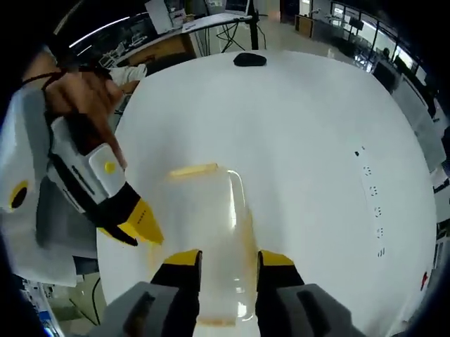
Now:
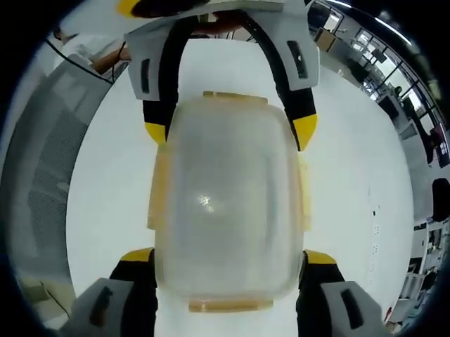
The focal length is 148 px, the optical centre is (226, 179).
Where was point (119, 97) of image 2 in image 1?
[130, 118]
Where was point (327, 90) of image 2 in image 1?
[286, 68]
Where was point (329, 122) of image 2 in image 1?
[285, 90]
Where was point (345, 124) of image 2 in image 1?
[305, 88]
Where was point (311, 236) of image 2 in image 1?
[275, 173]
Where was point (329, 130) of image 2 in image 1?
[285, 96]
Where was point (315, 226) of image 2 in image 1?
[277, 165]
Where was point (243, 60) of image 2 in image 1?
[211, 70]
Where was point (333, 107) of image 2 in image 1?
[291, 78]
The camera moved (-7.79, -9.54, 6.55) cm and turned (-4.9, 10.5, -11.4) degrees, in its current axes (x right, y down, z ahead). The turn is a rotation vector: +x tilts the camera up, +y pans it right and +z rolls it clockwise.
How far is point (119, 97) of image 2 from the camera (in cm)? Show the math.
Same point in image 1: (130, 118)
Lens distortion: too large to triangulate
Depth by eye ≈ 20.4 cm
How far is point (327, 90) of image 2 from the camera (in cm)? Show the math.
Same point in image 1: (286, 68)
Lens distortion: too large to triangulate
Depth by eye ≈ 26.8 cm
